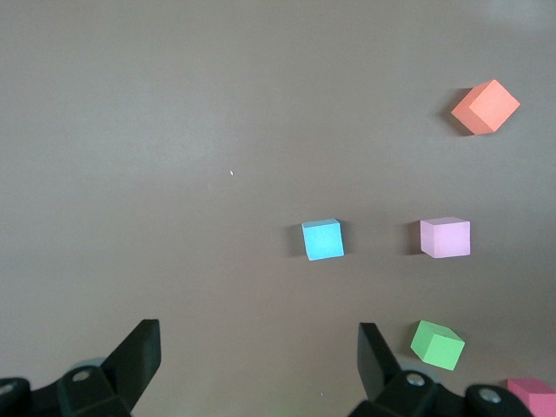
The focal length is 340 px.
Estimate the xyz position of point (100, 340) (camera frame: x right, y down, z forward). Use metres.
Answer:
(-0.363, 0.259, 0.671)

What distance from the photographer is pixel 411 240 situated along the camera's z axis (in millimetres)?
642

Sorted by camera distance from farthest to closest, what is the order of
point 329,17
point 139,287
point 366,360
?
point 139,287 → point 329,17 → point 366,360

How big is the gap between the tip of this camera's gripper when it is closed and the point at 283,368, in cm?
57.1

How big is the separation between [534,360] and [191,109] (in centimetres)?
83.1

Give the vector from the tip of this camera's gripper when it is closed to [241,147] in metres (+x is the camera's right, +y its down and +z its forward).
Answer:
(-0.063, -0.182, 0.458)

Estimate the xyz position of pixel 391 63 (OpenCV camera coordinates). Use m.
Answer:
(0.200, -0.268, 0.604)

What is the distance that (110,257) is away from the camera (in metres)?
0.649

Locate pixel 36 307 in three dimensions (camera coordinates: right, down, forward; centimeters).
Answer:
(-48.4, 18.8, 66.2)

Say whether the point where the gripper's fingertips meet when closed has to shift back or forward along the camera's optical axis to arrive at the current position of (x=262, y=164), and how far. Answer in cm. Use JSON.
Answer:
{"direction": "forward", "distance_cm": 46.2}

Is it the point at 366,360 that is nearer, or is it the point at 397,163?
the point at 366,360

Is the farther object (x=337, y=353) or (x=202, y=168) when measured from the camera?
(x=337, y=353)

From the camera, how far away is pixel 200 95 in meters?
0.611

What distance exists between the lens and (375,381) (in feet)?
0.406

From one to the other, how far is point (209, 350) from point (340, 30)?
2.149ft

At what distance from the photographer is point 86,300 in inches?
25.99

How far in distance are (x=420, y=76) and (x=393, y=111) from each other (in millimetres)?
79

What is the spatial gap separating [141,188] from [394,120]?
488 millimetres

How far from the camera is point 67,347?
0.673 metres

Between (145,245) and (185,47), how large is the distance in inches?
14.71

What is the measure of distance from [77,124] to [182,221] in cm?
26.2

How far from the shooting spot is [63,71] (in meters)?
0.607

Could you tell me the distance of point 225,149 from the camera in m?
0.623

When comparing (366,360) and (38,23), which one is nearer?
(366,360)

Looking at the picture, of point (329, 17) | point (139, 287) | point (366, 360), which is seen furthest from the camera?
point (139, 287)

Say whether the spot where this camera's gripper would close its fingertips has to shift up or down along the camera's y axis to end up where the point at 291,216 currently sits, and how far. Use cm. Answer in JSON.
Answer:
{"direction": "up", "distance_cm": 5.4}

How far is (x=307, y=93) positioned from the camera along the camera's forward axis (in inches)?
24.03
